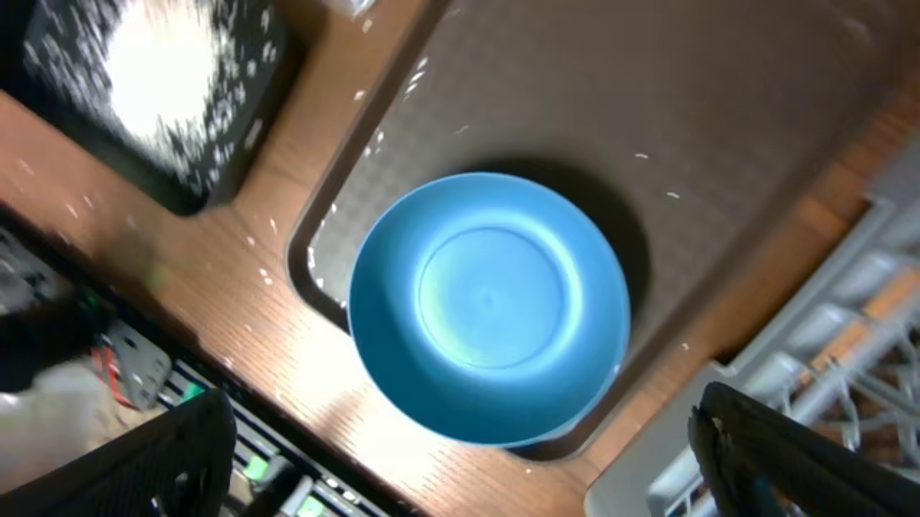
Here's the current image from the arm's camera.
(1) What's the straight distance from the black tray @ (x=672, y=108) over to the light-blue bowl @ (x=490, y=300)? Measure in cm. No need to be exact.
Solution: 20 centimeters
(2) Width across the light-blue bowl, please. Measure in cm. No need to be exact.
Solution: 20 centimeters
